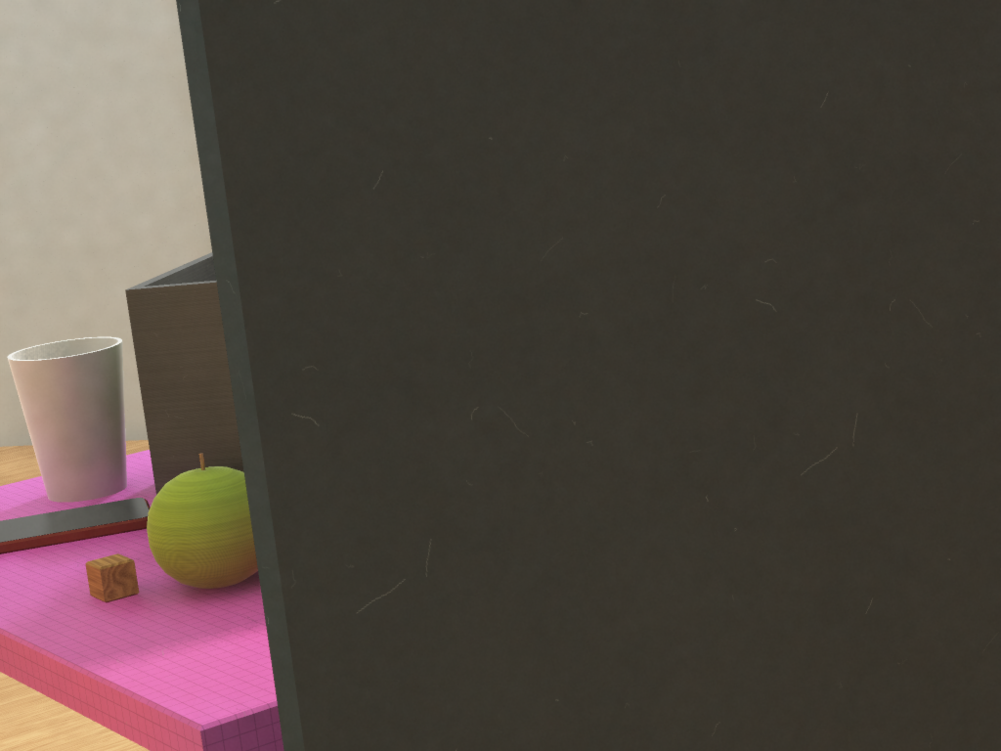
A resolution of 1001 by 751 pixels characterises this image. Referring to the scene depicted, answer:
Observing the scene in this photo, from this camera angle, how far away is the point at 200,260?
150.8cm

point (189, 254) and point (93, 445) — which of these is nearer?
point (93, 445)

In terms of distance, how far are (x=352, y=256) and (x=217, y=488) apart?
1.228 ft

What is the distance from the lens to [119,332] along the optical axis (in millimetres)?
5545

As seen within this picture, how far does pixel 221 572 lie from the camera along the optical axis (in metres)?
1.268

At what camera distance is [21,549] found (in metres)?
1.442

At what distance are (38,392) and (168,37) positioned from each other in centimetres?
390.1

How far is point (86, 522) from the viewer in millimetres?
1466

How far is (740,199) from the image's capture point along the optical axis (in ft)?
3.454

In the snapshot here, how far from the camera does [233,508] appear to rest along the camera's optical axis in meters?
1.263

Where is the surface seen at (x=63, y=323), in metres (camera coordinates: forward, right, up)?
(5.590, -1.148, 0.137)

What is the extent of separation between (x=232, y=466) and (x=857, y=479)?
466 millimetres

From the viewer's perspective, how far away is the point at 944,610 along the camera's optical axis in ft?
3.816

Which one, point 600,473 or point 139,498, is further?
point 139,498

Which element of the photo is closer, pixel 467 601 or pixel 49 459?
pixel 467 601

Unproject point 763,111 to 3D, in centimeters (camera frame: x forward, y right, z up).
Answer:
(105.7, 13.1, 13.1)

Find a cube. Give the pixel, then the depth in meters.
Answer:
(111, 578), 1.290 meters

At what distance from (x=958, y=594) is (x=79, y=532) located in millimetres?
607
